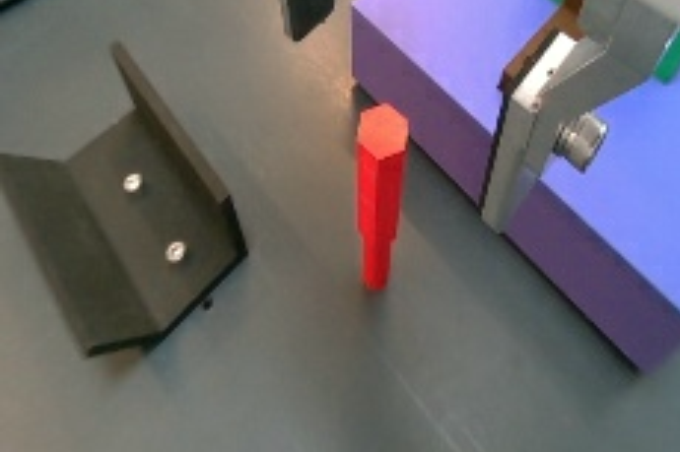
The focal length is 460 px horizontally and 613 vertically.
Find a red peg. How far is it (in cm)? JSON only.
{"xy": [382, 134], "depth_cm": 18.7}
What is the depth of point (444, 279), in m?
0.270
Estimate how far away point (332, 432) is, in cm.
23.2
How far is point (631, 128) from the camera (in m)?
0.252
